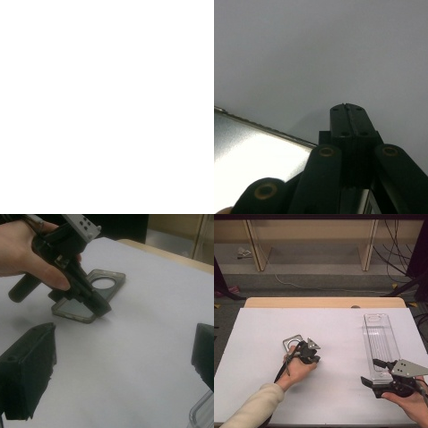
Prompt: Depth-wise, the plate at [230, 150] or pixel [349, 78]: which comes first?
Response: plate at [230, 150]

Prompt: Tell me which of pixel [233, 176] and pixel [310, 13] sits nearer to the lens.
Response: pixel [233, 176]

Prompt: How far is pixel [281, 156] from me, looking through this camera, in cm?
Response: 10.0

